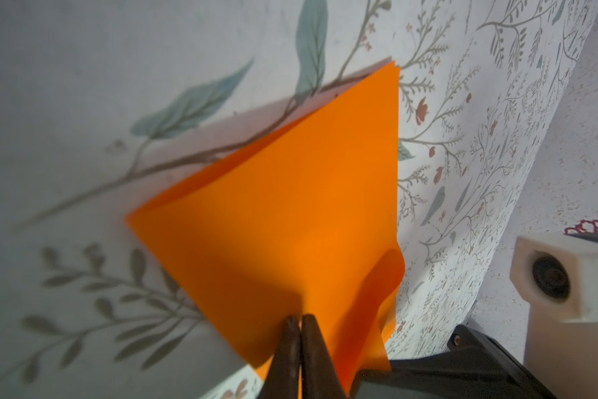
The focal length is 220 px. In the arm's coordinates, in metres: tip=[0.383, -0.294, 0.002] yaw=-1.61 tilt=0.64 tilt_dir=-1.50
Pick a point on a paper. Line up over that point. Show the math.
Paper: at (295, 194)
Where the gripper would land: (294, 321)
Error right in the picture: about -0.001 m
Error up in the picture: about 0.056 m
Picture right, in the arm's axes = (cos(yaw), sin(yaw)) = (cos(-1.61), sin(-1.61)) = (-0.039, -0.999)
Picture up, in the arm's axes = (-sin(yaw), cos(yaw)) = (0.999, -0.039)
Move = error right * picture right + error up * picture up = -0.001 * (-0.039, -0.999) + 0.056 * (0.999, -0.039) = (0.056, -0.001) m
Target = tip + move = (0.383, -0.294) + (0.056, -0.001) = (0.439, -0.295) m
Length of the move = sqrt(0.056^2 + (-0.001)^2) = 0.056 m
Lined up already (within 0.02 m)? 0.056 >= 0.02, so no
